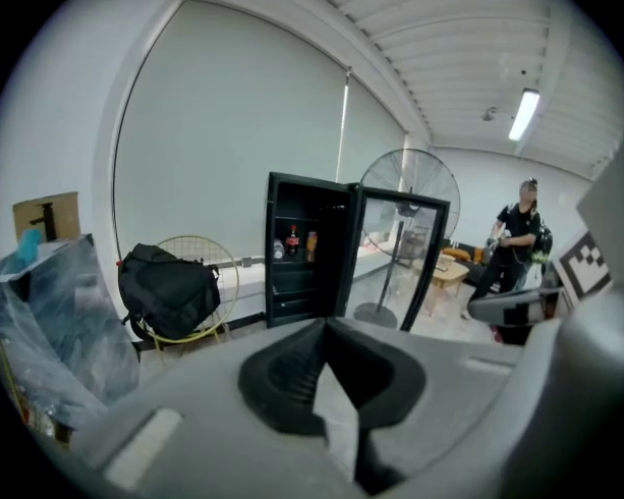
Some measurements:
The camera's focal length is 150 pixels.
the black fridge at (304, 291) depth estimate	101.3 cm.
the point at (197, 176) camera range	77.9 cm.
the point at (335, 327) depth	9.2 cm.
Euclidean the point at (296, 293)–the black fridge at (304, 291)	5.9 cm.
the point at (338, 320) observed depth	10.0 cm.
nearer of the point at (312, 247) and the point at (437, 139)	The point at (312, 247).
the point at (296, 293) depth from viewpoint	102.1 cm.
